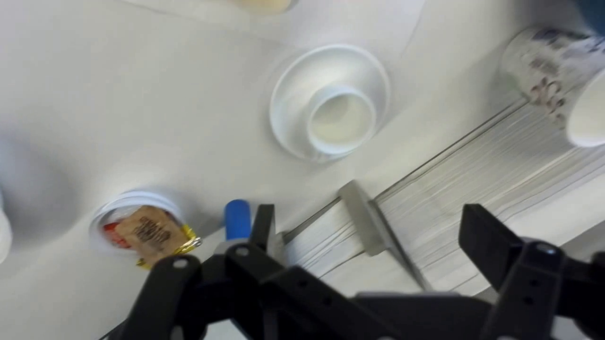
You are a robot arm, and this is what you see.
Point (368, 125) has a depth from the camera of 0.32 meters.
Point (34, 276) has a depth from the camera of 0.41 meters.
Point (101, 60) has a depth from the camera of 0.29 meters.
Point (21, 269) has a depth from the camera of 0.40 meters.
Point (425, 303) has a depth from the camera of 0.09 meters.
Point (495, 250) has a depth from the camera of 0.13 meters.
